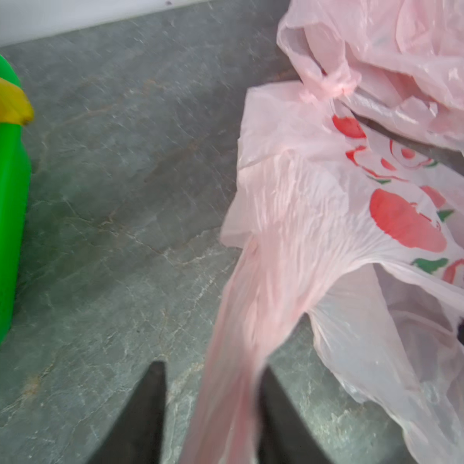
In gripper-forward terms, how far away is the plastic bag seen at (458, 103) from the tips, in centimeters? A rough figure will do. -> 23cm
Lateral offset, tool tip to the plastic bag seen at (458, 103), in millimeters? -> right by 267mm
